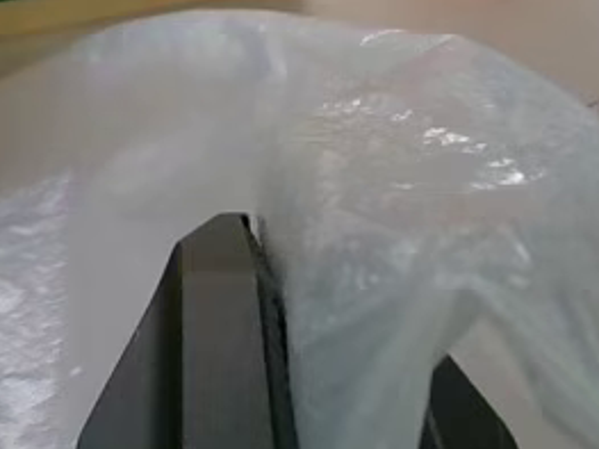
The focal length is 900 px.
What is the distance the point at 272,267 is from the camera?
0.258ft

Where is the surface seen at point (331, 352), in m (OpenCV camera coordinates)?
(0.002, 0.010, 0.069)

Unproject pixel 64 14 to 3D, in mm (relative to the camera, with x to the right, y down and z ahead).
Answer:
(-89, -79, 330)

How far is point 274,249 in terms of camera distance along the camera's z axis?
0.08 metres

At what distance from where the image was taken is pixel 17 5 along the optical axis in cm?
31.2

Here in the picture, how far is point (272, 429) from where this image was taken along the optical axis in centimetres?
6.4

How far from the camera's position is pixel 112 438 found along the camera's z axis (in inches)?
2.64

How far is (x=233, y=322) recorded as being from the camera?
0.07 m

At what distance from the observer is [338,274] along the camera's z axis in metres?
0.07

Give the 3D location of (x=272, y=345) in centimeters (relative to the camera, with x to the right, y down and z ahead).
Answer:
(-0.2, 0.9, 7.1)

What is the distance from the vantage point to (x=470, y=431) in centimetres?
6.8

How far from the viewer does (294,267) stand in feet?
0.25
